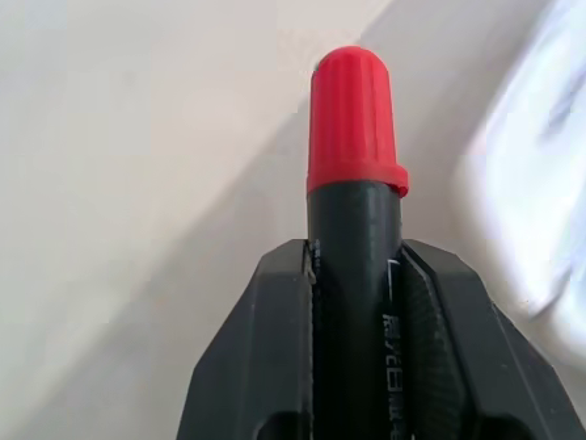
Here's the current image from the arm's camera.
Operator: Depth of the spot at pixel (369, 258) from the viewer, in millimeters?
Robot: 88
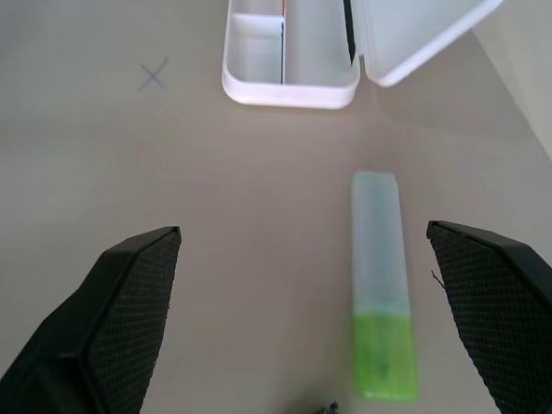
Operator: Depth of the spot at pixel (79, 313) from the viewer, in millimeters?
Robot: 61
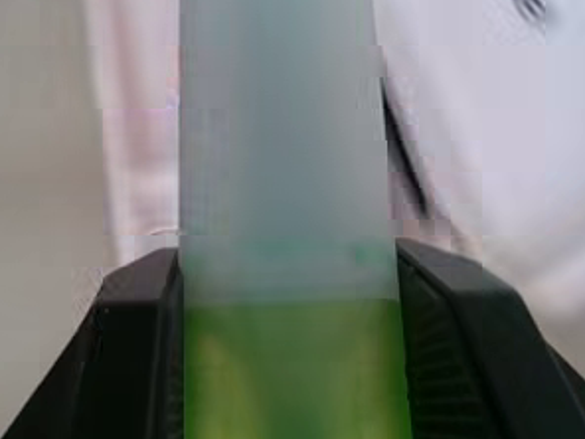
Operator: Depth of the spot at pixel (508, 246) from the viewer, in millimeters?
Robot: 220
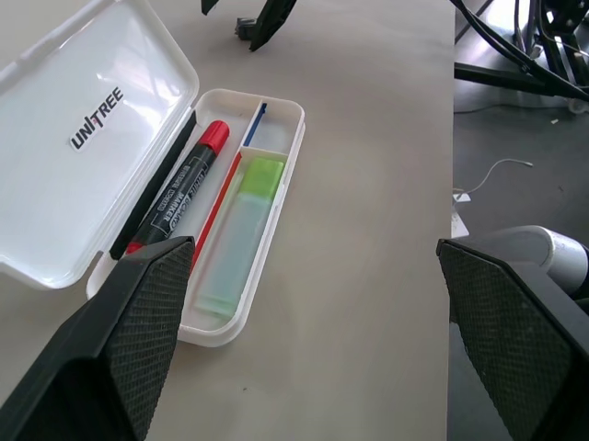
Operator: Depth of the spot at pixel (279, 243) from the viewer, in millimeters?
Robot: 232
